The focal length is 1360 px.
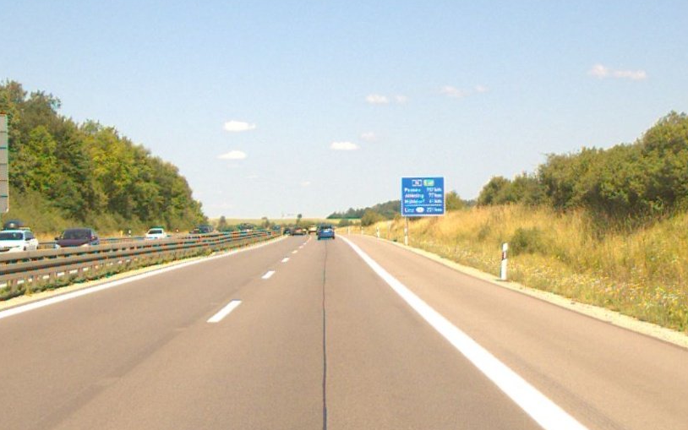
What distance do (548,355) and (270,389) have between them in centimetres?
473

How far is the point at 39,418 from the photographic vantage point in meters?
10.7

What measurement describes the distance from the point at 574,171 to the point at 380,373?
46.9 meters

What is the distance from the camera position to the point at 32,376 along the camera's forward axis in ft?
44.7

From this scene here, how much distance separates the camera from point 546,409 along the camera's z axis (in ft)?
37.5

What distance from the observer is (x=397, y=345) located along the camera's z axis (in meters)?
17.3

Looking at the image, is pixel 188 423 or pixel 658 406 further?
pixel 658 406

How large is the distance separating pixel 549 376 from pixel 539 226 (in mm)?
44390

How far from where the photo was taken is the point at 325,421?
34.6 feet

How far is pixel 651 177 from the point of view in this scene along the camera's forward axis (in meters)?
39.9

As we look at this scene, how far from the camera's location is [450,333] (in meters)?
19.3

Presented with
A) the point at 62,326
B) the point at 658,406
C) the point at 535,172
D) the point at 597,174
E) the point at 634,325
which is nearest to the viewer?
the point at 658,406

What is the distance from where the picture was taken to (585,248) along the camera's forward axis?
44.3 metres

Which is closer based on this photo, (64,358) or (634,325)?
(64,358)

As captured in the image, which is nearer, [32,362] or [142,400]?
[142,400]

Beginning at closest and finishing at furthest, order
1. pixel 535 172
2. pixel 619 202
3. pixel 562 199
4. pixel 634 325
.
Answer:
1. pixel 634 325
2. pixel 619 202
3. pixel 562 199
4. pixel 535 172

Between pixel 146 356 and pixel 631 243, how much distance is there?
25256 mm

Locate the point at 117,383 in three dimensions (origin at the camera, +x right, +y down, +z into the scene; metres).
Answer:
(-2.16, 1.53, 13.01)

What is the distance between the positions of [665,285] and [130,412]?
58.8ft

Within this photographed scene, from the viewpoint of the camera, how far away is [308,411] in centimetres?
1107

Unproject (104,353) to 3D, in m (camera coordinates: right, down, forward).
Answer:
(-2.82, 1.55, 16.12)

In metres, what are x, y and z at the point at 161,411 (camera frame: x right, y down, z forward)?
(-1.48, 1.53, 11.13)

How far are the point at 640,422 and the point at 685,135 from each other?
32128 mm
